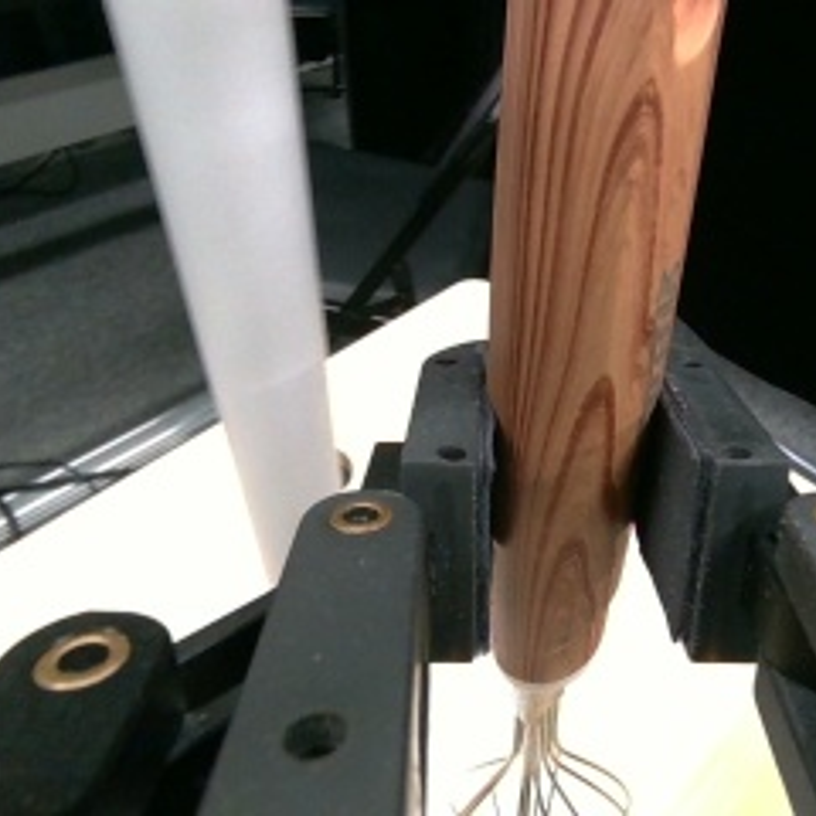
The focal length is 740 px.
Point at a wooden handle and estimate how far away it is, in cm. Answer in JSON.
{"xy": [606, 59], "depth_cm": 7.1}
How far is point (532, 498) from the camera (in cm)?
9.5
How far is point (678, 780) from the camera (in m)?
0.396
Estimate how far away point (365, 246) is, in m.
1.026
